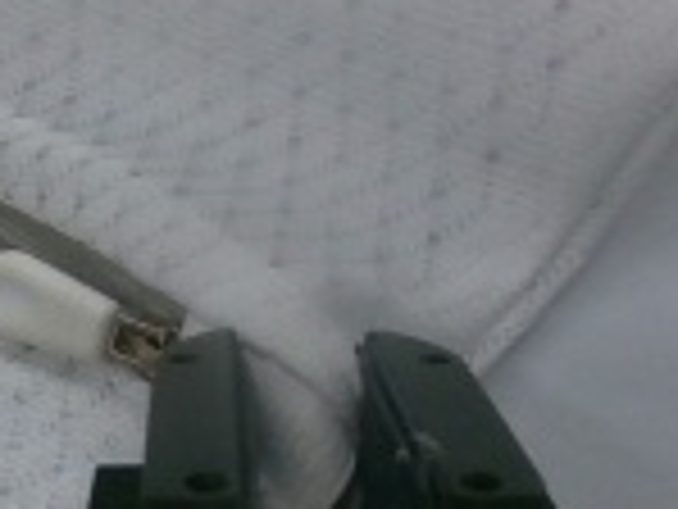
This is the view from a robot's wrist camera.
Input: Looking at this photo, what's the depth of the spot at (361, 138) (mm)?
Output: roughly 121 mm
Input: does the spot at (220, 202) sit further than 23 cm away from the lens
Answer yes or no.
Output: no
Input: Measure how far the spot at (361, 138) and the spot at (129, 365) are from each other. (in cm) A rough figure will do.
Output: roughly 4 cm
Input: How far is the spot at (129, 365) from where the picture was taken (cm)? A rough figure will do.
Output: roughly 10 cm
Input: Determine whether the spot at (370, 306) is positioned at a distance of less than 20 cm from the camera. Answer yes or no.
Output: yes
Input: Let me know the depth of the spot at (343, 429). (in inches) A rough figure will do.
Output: roughly 4 in
